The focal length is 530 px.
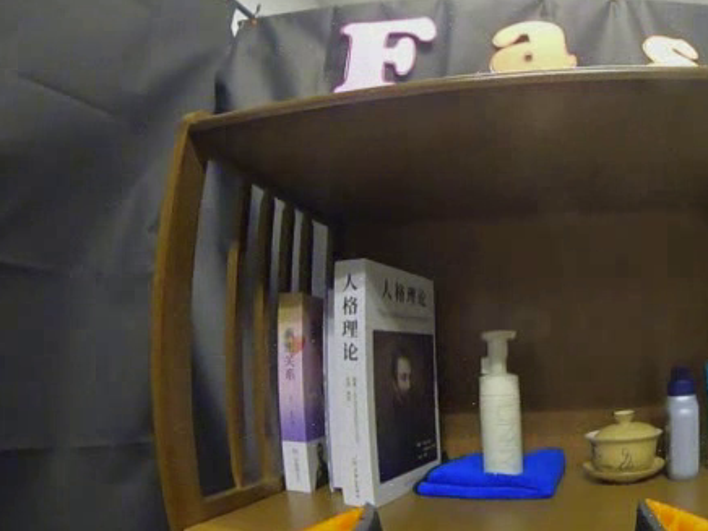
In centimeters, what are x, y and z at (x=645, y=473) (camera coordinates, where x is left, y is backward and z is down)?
(-27.8, -43.3, 24.1)

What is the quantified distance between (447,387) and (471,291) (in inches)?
5.62

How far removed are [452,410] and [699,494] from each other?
325mm

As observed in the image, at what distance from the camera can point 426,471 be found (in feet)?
1.762

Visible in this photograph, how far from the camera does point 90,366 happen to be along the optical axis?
0.880 meters

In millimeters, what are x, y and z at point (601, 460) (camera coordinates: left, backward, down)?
(-239, -459, 228)

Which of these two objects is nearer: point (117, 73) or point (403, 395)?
point (403, 395)

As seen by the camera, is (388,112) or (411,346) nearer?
(388,112)

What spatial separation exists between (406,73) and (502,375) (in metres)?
1.143

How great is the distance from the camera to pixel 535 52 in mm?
1341

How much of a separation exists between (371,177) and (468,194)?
0.119 meters

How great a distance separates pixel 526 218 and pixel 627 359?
24.4 cm

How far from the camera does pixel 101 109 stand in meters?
1.015

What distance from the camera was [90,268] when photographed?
933 mm

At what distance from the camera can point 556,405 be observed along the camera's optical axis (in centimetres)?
59.4

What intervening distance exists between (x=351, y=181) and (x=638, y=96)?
31.1cm

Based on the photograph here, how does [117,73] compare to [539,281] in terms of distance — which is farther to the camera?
[117,73]

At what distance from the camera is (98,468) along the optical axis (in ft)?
2.689

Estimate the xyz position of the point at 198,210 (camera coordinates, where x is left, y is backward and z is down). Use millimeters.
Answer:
(136, -446, -54)

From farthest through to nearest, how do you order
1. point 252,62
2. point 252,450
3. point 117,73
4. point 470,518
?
point 252,62 → point 117,73 → point 252,450 → point 470,518

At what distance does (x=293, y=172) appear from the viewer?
542mm

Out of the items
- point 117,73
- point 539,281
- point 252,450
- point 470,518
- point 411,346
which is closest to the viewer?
point 470,518

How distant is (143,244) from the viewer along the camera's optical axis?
3.456 feet
